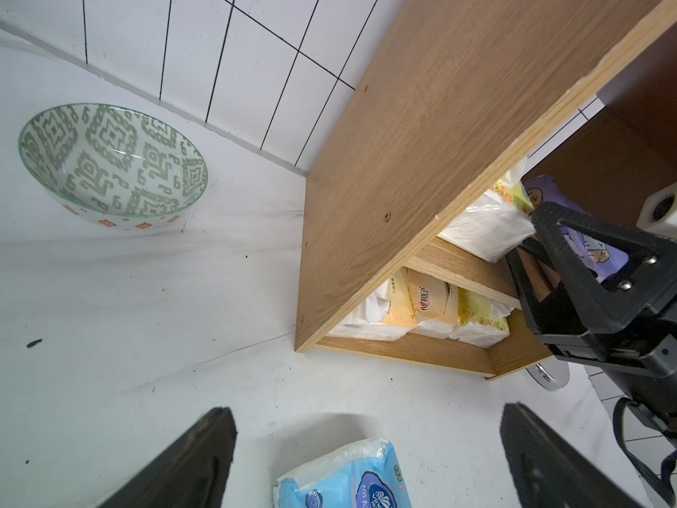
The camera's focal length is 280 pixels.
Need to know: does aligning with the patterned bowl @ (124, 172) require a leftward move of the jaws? yes
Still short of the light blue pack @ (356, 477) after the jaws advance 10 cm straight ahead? no
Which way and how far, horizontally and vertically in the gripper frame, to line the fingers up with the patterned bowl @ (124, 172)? 22.5 cm left, then 3.2 cm up
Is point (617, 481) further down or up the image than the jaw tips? down
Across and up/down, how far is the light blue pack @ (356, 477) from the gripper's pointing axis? 0.3 cm left, then 16.2 cm down
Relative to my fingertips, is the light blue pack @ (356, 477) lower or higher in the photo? lower
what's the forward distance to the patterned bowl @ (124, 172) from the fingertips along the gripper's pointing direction around 21.3 cm
